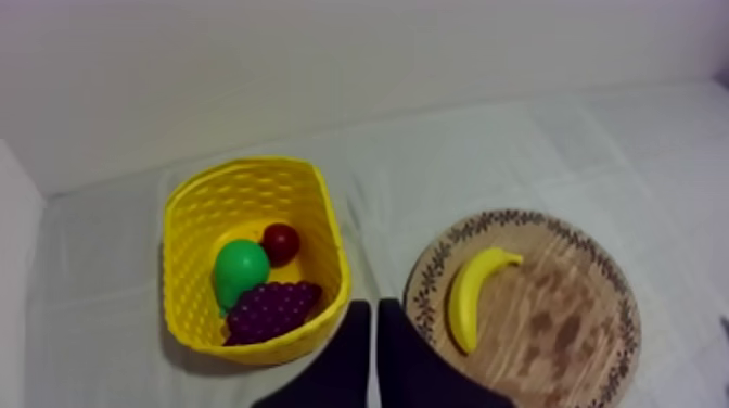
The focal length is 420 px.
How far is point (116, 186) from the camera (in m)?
0.658
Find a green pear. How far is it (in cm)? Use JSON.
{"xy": [240, 271], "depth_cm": 47.6}
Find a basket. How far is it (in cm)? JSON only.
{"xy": [195, 233], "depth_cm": 49.6}
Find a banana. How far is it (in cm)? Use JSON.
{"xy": [474, 293], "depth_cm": 48.7}
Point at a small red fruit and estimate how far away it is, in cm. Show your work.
Pixel: (281, 242)
Endpoints: (272, 224), (290, 261)
Size in pixels = √((290 − 272)² + (261 − 224)²) = 41 px
Actual size ≈ 5.3 cm
Depth = focal length × actual size ÷ size in pixels = 420 × 5.3 ÷ 41 = 54.3 cm
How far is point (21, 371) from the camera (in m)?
0.425
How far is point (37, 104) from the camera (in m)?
0.510
